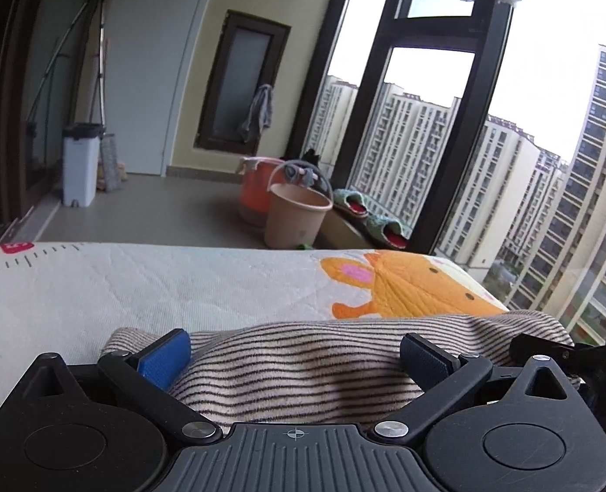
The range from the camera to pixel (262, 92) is 1.95 m.
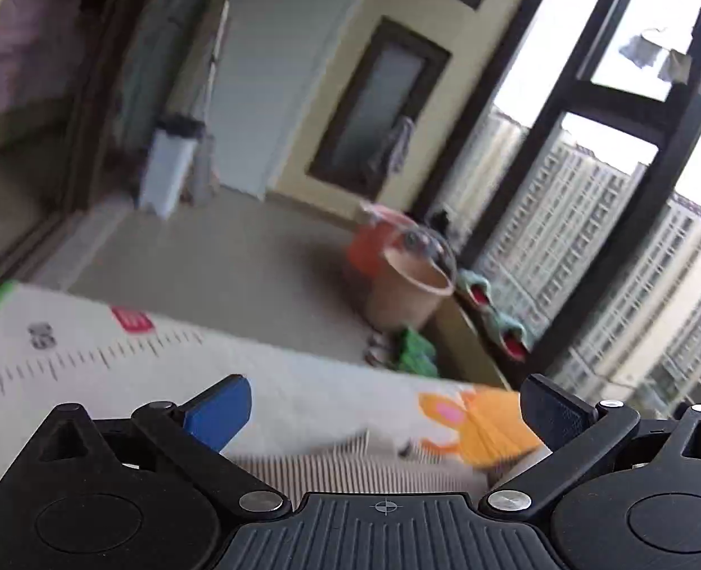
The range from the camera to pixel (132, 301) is 1.16 m.
